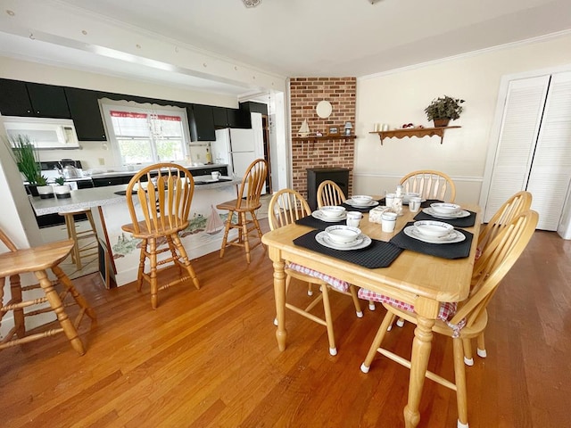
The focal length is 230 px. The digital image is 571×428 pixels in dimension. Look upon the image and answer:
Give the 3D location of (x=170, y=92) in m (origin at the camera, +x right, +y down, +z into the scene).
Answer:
(-2.21, -2.35, 4.46)

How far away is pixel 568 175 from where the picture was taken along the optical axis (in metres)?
2.79

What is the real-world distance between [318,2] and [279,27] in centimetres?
51

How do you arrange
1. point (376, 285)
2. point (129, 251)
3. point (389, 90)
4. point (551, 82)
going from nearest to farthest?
point (376, 285), point (129, 251), point (551, 82), point (389, 90)

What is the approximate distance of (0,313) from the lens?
4.19 ft

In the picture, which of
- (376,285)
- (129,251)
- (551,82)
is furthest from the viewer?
(551,82)

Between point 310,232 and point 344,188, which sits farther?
point 344,188

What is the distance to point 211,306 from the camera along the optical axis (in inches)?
70.5

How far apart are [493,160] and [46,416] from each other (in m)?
4.72

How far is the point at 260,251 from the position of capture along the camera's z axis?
9.05 ft

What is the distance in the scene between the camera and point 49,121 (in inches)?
130

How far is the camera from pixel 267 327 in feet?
5.09

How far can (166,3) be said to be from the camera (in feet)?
6.13

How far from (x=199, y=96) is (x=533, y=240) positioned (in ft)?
19.4

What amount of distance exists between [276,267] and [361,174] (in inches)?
137

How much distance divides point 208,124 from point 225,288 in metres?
4.04

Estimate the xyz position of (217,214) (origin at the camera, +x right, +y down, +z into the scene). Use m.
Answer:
(-0.81, 0.01, 2.74)

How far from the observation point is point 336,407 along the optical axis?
107 cm

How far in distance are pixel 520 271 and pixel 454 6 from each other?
2.46 m

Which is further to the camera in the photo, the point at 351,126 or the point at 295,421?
the point at 351,126

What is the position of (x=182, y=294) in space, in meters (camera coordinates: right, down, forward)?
(-0.87, 0.68, 1.94)

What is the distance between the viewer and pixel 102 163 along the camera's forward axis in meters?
3.95
